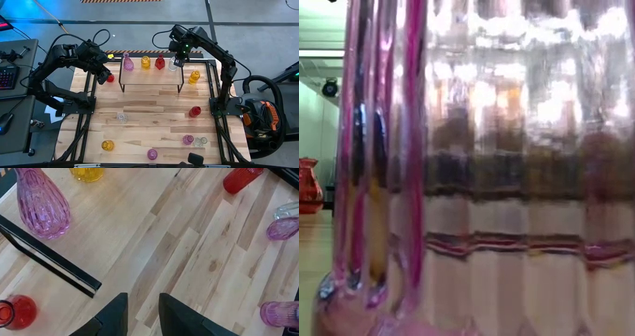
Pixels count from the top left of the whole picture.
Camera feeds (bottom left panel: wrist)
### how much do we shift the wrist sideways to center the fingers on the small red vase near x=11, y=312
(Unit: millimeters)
left: 200 mm

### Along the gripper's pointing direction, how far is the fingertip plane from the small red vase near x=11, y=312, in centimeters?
17.2 cm

